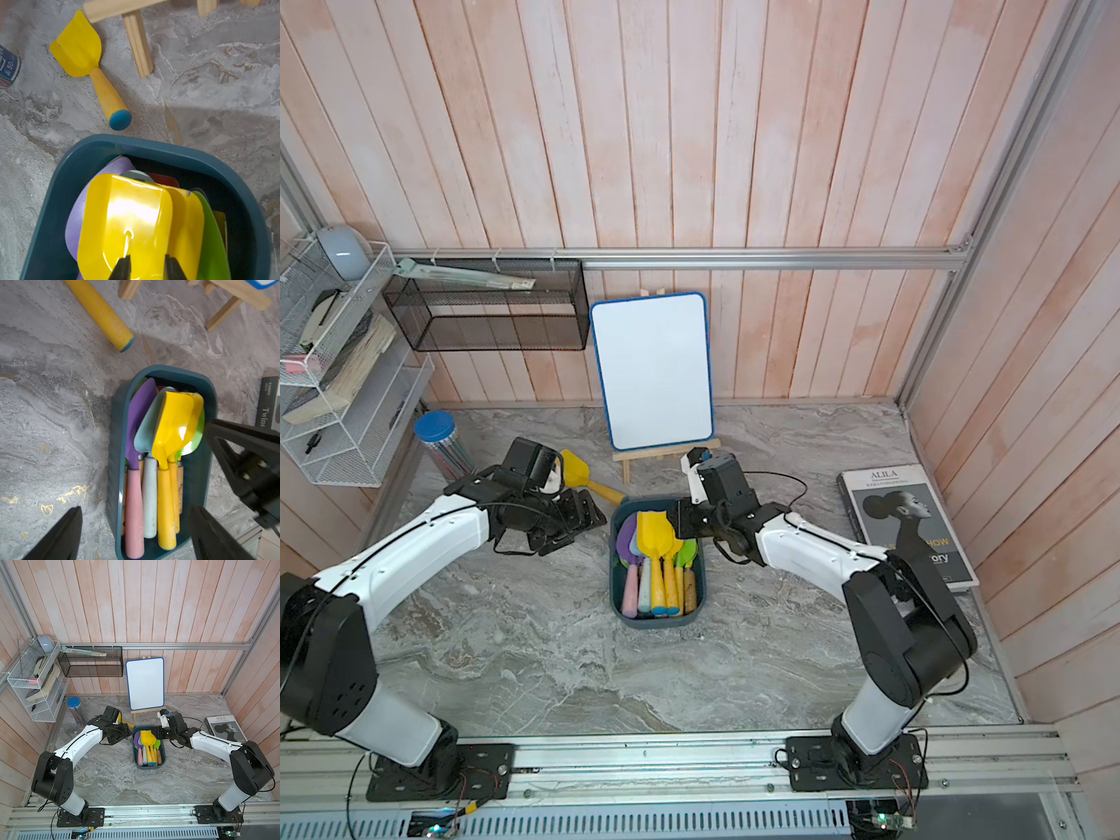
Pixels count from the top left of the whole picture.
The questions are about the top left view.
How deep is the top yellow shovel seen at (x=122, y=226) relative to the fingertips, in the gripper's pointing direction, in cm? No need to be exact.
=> Looks like 4 cm.
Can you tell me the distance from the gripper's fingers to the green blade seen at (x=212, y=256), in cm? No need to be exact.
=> About 4 cm.
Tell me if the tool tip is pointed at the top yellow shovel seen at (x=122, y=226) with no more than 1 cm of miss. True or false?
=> False.
